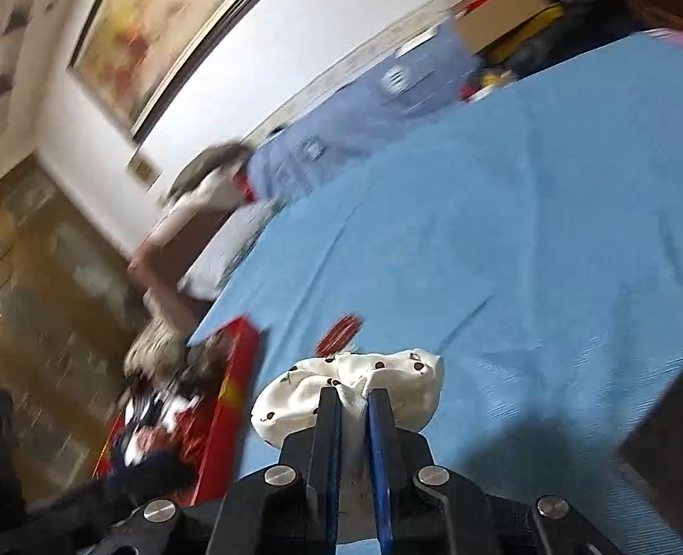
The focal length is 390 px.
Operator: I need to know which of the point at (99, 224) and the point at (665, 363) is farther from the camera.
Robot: the point at (99, 224)
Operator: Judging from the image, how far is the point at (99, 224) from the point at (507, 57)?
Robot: 393.8 centimeters
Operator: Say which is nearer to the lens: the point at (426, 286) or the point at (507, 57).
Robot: the point at (426, 286)
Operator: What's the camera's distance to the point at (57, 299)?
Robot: 296.7 centimeters
